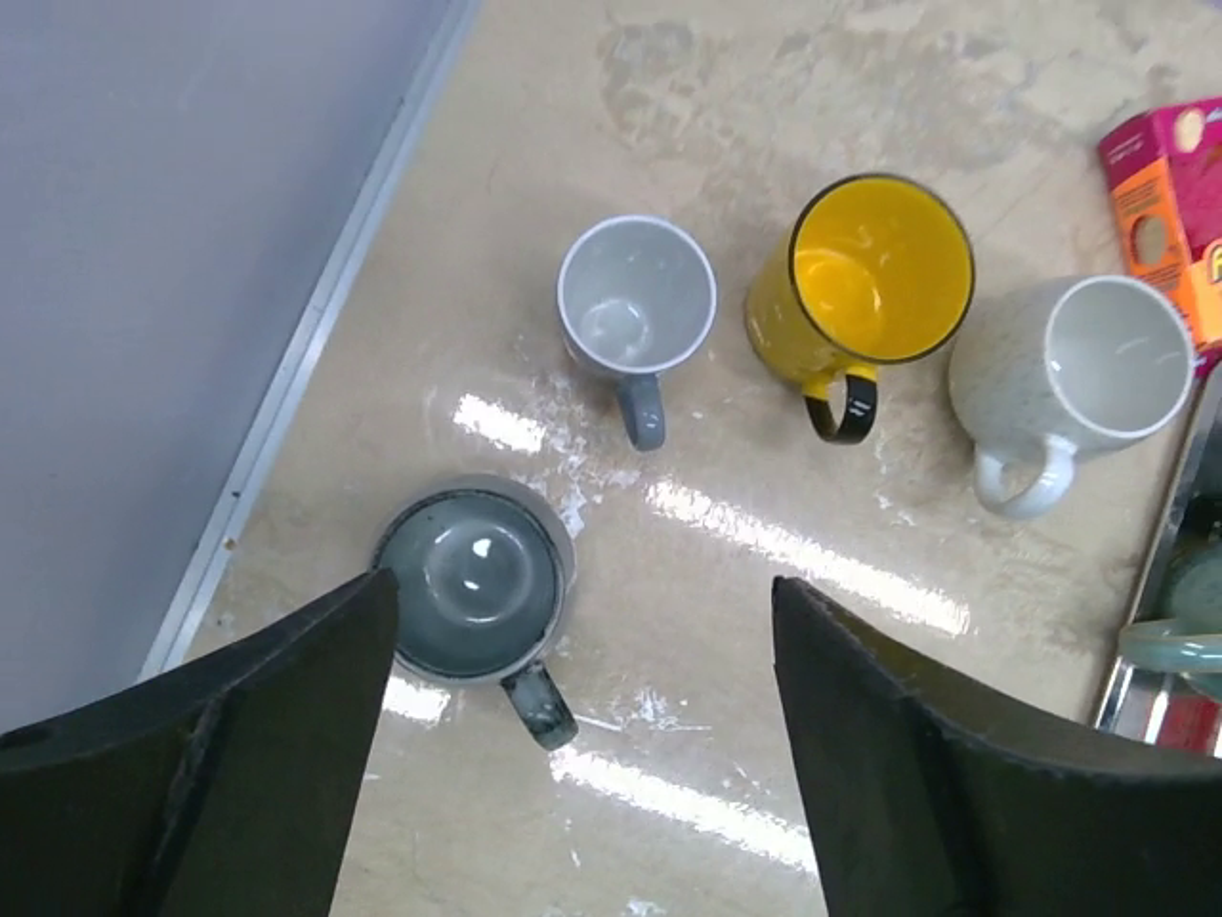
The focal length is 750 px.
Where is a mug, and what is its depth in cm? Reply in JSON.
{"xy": [863, 287], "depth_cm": 41.2}
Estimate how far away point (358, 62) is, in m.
0.368
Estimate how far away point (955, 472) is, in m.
0.420
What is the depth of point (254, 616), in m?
0.374
